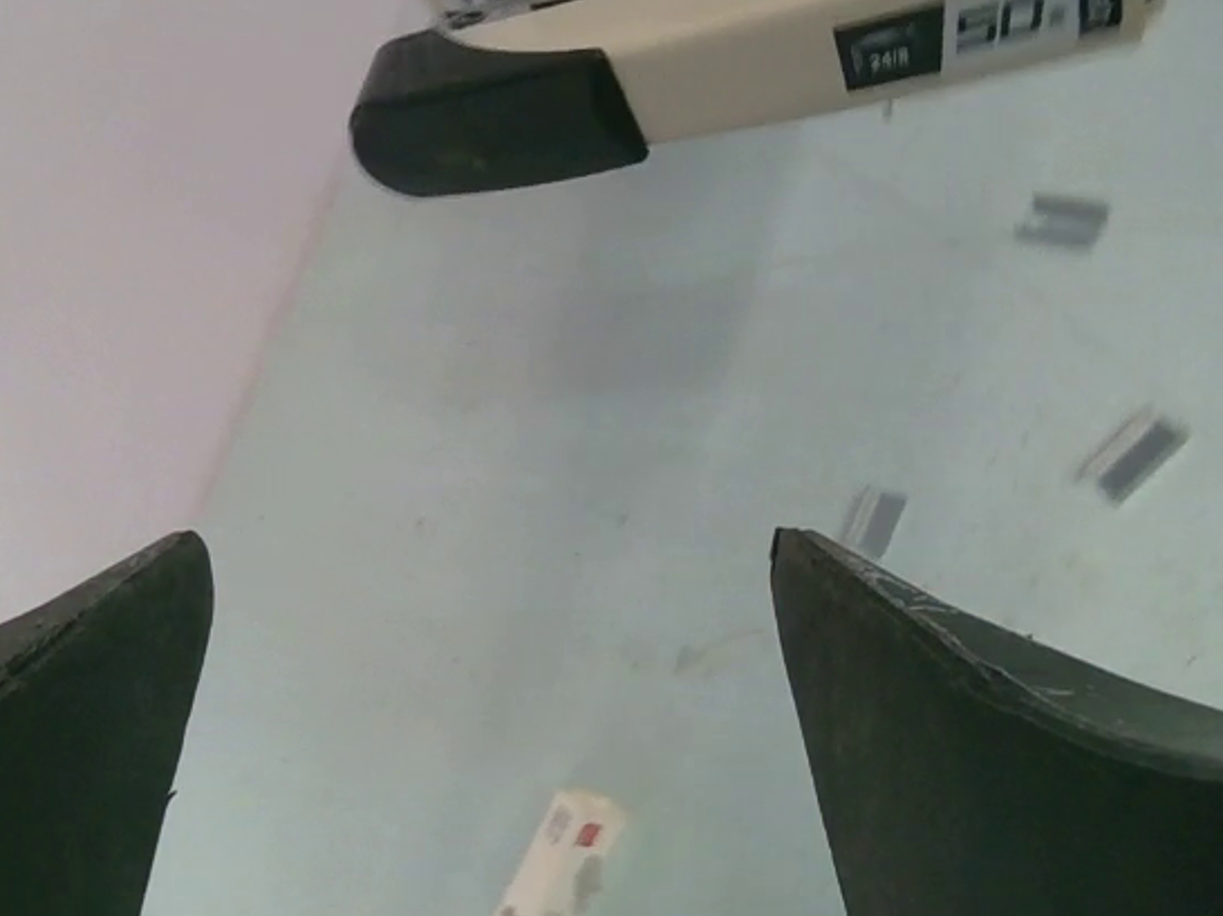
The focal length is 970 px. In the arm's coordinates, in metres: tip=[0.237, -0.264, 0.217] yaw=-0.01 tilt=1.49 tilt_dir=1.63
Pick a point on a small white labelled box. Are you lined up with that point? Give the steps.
Small white labelled box: at (554, 890)
Spot straight below the gripper: (990, 780)
Gap right in the image ≈ -0.145 m
Gap up in the image ≈ -0.016 m
Image right, in the arm's axes = (cos(yaw), sin(yaw)) = (cos(-0.01), sin(-0.01)) = (1.000, -0.010)
Image up, in the arm's axes = (-sin(yaw), cos(yaw)) = (0.010, 1.000)
Move = gap right × image right + gap up × image up = -0.145 × (1.000, -0.010) + (-0.016) × (0.010, 1.000) = (-0.145, -0.015) m
Target = tip + move = (0.237, -0.264) + (-0.145, -0.015) = (0.092, -0.279) m
Distance to move = √((-0.145)² + (-0.015)²) = 0.146 m
Lined up (within 0.02 m)? 0.146 ≥ 0.02, so no
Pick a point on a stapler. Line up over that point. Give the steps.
Stapler: at (659, 16)
Spot straight below the gripper: (990, 780)
Gap right in the image ≈ 0.046 m, ignoring height (the point only appears left of the landing spot because of the viewpoint)
Gap up in the image ≈ 0.083 m
Image right, in the arm's axes = (cos(yaw), sin(yaw)) = (cos(-0.01), sin(-0.01)) = (1.000, -0.010)
Image up, in the arm's axes = (-sin(yaw), cos(yaw)) = (0.010, 1.000)
Move = gap right × image right + gap up × image up = 0.046 × (1.000, -0.010) + 0.083 × (0.010, 1.000) = (0.047, 0.083) m
Target = tip + move = (0.237, -0.264) + (0.047, 0.083) = (0.284, -0.181) m
Distance to move = √(0.047² + 0.083²) = 0.095 m
Already lined up (within 0.02 m)? 0.095 ≥ 0.02, so no
